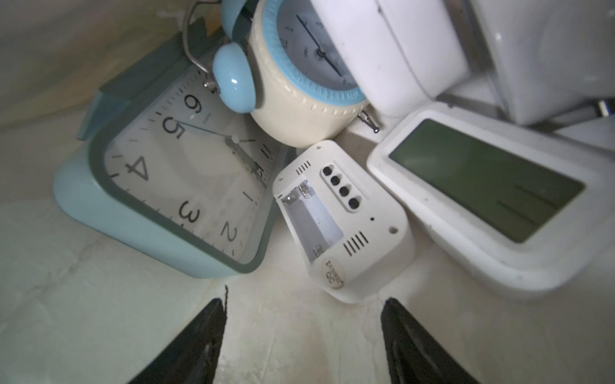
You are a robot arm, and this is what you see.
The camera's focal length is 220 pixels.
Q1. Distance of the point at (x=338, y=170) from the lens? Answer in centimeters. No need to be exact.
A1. 12cm, roughly.

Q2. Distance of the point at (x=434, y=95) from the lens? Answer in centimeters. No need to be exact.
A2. 10cm, roughly.

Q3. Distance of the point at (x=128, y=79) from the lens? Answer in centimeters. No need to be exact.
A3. 10cm, roughly.

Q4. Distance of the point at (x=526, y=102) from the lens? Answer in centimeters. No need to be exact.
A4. 8cm, roughly.

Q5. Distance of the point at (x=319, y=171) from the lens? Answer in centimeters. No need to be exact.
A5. 12cm, roughly.

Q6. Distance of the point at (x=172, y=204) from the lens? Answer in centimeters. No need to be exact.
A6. 10cm, roughly.

